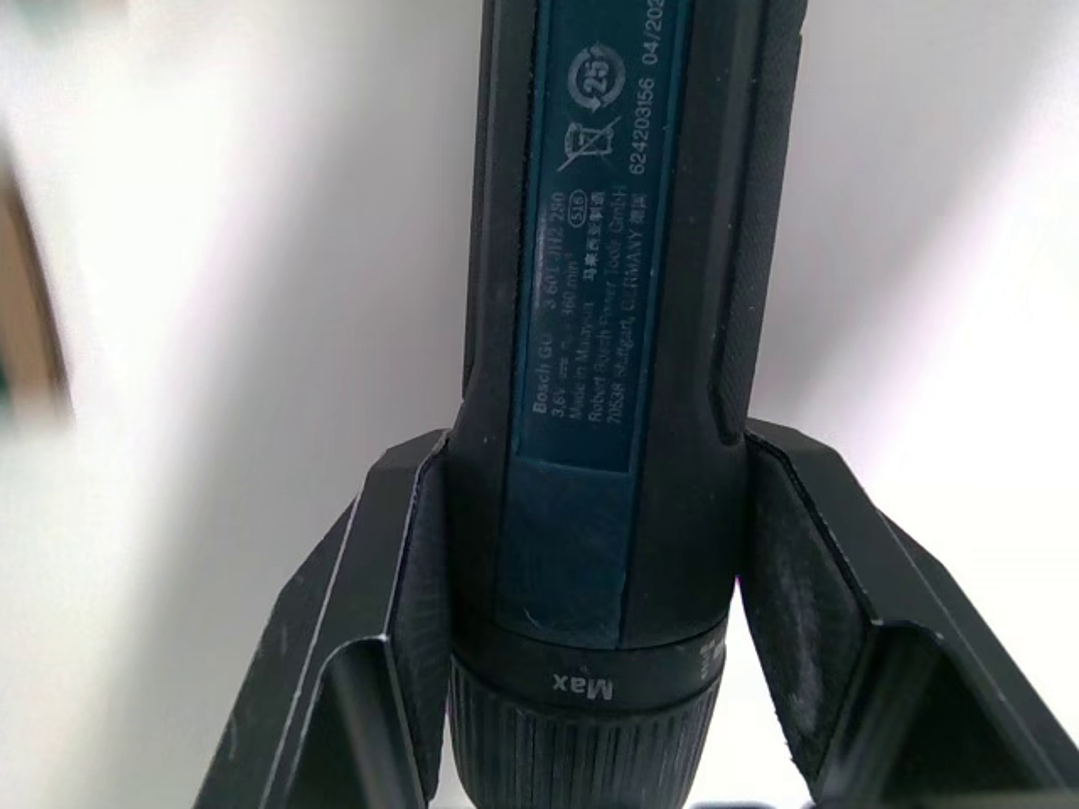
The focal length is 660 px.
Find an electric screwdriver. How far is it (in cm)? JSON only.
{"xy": [634, 117], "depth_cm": 6.5}
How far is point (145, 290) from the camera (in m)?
0.120
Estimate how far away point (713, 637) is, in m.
0.083
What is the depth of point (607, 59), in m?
0.065
